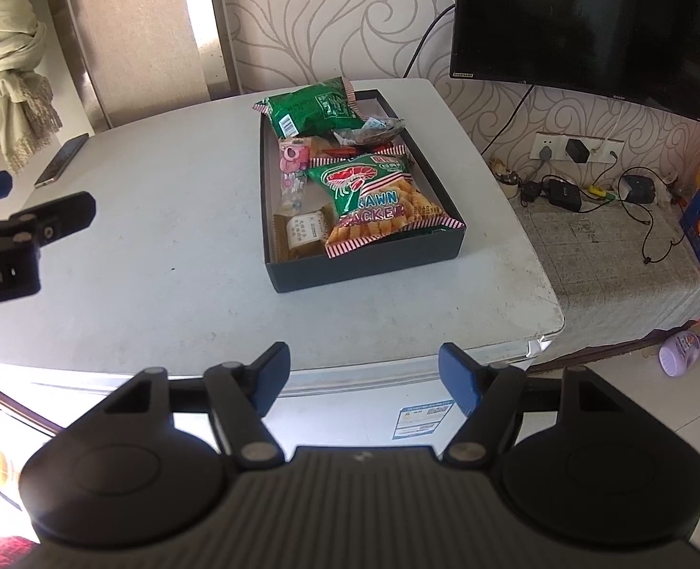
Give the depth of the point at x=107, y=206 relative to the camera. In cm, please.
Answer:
39.5
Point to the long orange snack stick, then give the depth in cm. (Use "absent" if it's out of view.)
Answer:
absent
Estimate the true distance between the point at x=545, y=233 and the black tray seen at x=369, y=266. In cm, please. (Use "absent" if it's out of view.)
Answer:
68.5
